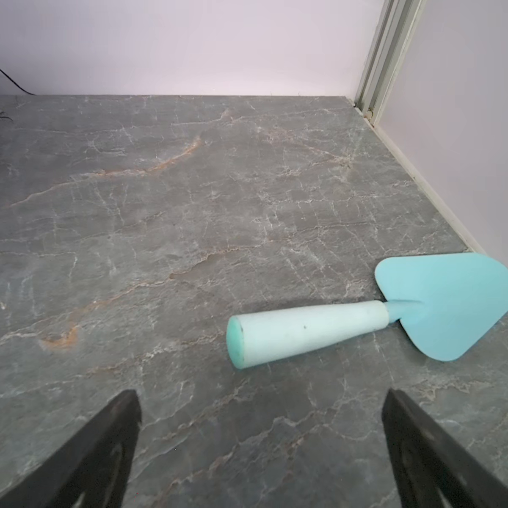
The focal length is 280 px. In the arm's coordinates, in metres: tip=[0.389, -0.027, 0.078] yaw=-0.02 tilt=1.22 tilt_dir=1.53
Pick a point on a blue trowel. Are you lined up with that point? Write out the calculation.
Blue trowel: at (378, 316)
Where the gripper would land, going straight down: (252, 449)
Error right in the image ≈ 0.079 m
Error up in the image ≈ 0.067 m
Image right, in the arm's axes = (cos(yaw), sin(yaw)) = (cos(-0.02), sin(-0.02)) = (1.000, -0.020)
Image up, in the arm's axes = (-sin(yaw), cos(yaw)) = (0.020, 1.000)
Move = error right * image right + error up * image up = 0.079 * (1.000, -0.020) + 0.067 * (0.020, 1.000) = (0.080, 0.065) m
Target = tip + move = (0.389, -0.027) + (0.080, 0.065) = (0.469, 0.038) m
Length of the move = sqrt(0.080^2 + 0.065^2) = 0.103 m
Lined up (within 0.02 m)? 0.103 >= 0.02, so no
